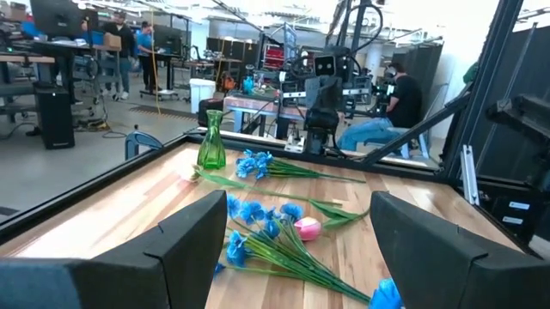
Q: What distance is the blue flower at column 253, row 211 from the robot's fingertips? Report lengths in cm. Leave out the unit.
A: 31.2
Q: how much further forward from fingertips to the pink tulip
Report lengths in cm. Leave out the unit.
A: 24.6
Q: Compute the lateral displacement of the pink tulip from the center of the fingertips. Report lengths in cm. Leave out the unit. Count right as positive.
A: +3.4
